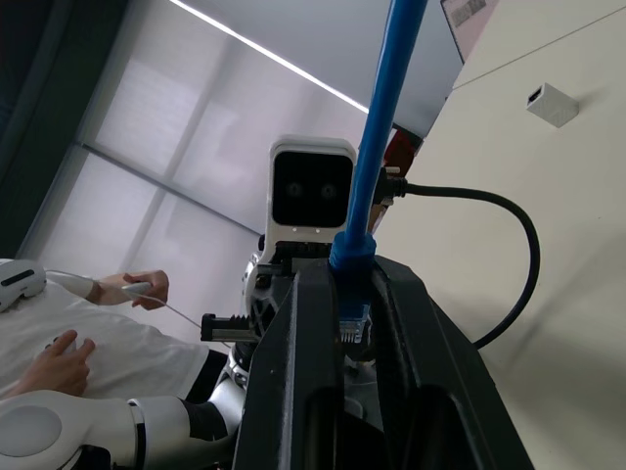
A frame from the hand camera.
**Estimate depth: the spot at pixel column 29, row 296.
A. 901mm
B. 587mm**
A

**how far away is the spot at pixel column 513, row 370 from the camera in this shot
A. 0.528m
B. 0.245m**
B

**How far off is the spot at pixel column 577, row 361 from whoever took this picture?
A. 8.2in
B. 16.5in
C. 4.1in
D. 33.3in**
A

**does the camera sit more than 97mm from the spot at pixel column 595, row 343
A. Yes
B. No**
A

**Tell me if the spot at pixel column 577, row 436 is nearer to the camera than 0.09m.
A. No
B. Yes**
A

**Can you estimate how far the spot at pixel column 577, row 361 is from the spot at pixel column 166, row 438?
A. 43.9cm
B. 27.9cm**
B

